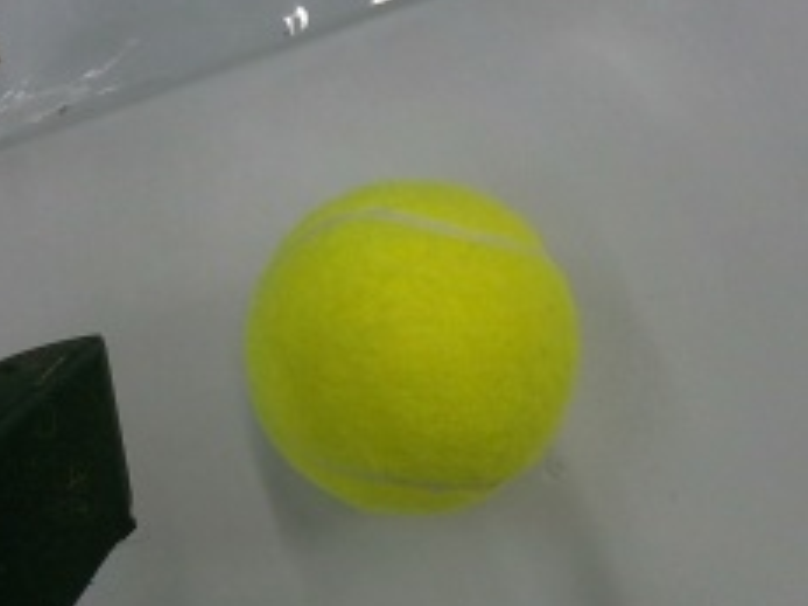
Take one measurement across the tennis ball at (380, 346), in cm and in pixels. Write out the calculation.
True span: about 6.2 cm
Edges: (246, 346), (578, 346)
Span in pixels = 578 - 246 = 332 px
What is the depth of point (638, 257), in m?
0.198
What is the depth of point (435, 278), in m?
0.127
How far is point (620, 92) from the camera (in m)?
0.210
